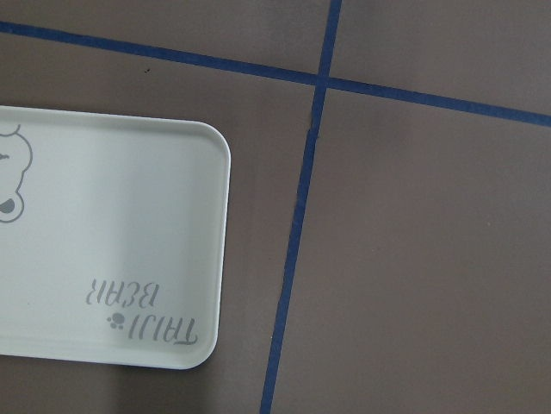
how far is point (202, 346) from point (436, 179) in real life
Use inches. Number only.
10.6
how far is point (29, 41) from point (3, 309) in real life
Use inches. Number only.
9.8
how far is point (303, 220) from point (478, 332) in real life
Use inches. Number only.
7.8
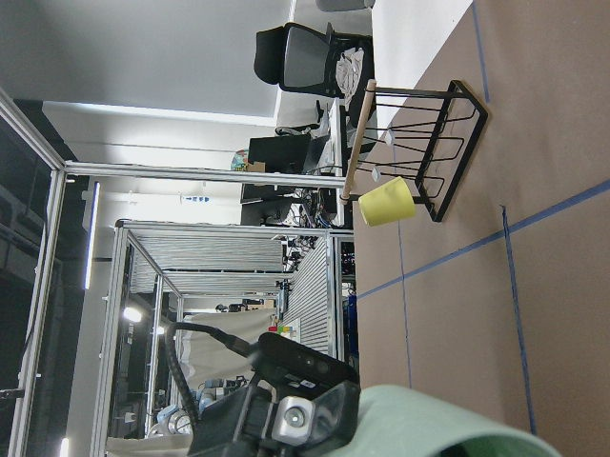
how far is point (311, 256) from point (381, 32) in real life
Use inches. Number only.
47.3
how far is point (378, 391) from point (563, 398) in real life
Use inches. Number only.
14.4
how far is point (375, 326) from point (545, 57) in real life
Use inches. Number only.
32.2
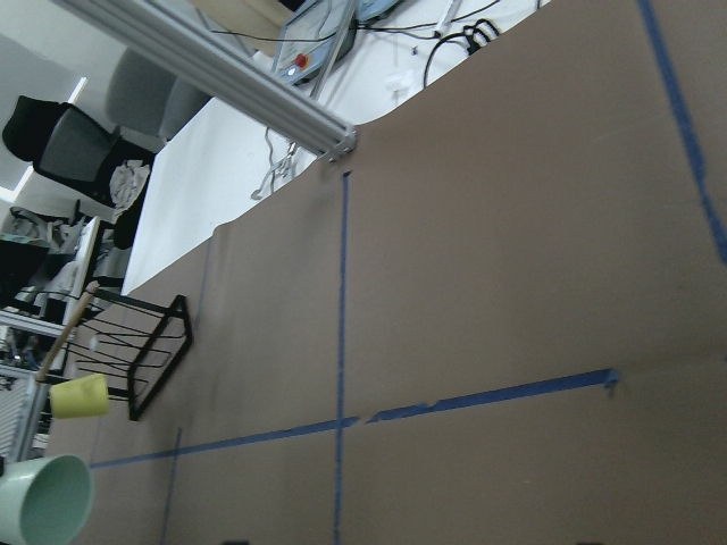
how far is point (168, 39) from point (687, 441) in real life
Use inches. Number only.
24.0
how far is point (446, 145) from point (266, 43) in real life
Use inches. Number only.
36.7
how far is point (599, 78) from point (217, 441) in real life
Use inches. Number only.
26.1
